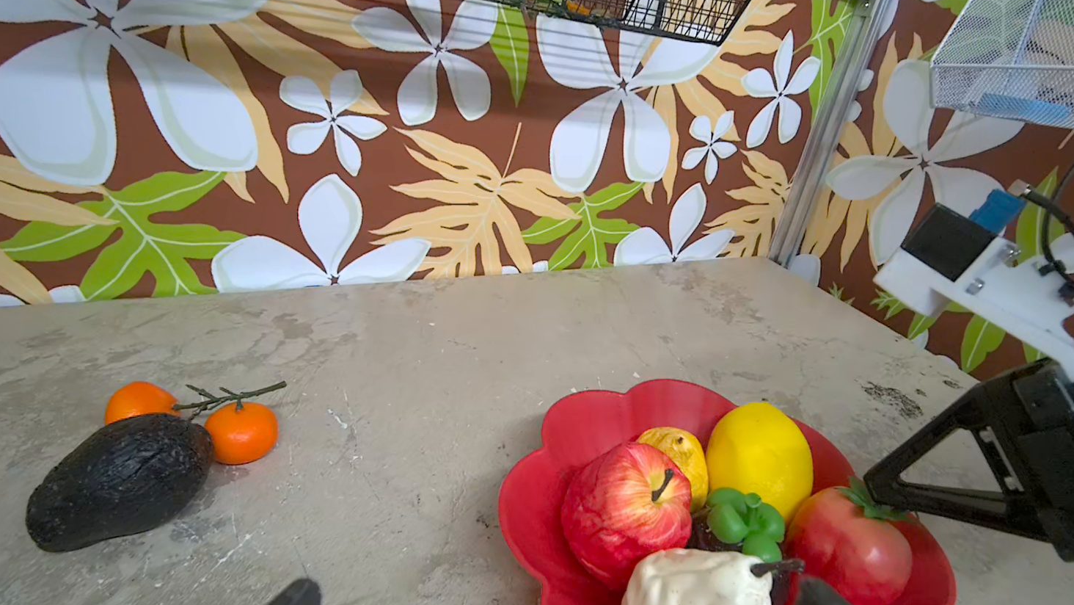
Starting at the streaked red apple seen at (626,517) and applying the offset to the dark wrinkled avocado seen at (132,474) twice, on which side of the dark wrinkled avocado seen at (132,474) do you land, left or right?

left

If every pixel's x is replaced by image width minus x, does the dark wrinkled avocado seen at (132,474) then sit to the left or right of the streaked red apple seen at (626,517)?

right

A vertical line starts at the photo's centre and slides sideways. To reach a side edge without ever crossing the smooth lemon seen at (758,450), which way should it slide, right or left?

left

